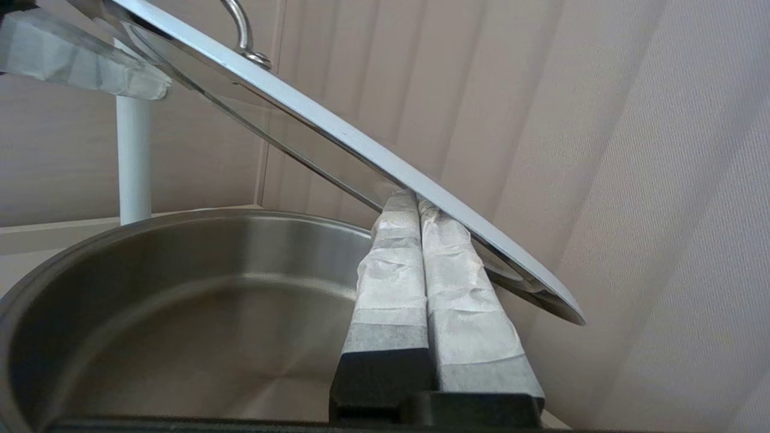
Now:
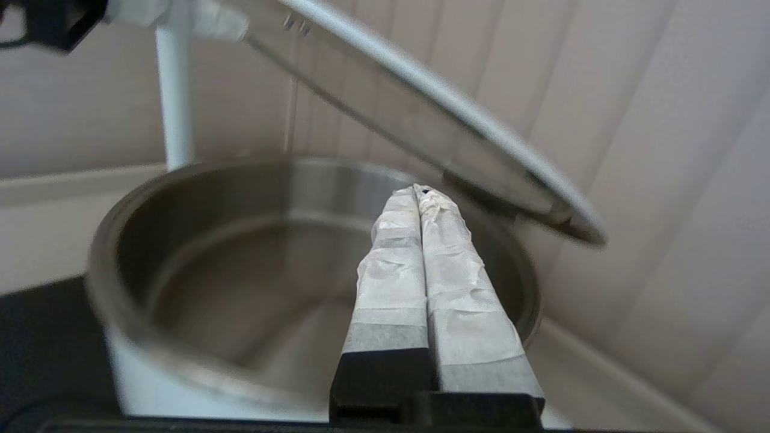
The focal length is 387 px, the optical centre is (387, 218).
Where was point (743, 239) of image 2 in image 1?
[724, 307]
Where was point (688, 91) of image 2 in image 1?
[654, 153]
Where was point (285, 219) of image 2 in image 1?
[238, 281]
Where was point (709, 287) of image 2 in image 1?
[694, 360]
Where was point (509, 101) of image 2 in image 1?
[477, 160]
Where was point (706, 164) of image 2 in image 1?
[678, 227]
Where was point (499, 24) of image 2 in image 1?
[465, 85]
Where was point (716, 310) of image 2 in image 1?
[705, 386]
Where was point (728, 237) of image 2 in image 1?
[708, 304]
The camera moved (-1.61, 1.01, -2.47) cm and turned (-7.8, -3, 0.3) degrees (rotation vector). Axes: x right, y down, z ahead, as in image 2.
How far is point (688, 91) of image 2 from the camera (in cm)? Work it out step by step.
Same point in image 1: (654, 153)
Lens distortion: small
Corrected for the turn = (654, 153) rotated by (7.8, 3, -0.3) degrees = (695, 92)
Shift in x = 695 − 688 = 7 px, too small to triangulate
Depth by eye ≈ 30.5 cm
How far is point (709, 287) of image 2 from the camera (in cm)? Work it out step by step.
Same point in image 1: (694, 360)
Lens distortion: small
Corrected for the turn = (694, 360) rotated by (7.8, 3, -0.3) degrees = (716, 306)
Shift in y = 306 − 287 = 19 px
Pixels from centre = 306 − 218 = 88 px
Depth = (focal length × move down − pixels from centre × move ahead) / shift = (387 × 1.01 − 88 × (-2.47)) / 19 = (390.87 − (-217.36)) / 19 = 608.23 / 19 = 32.0 cm
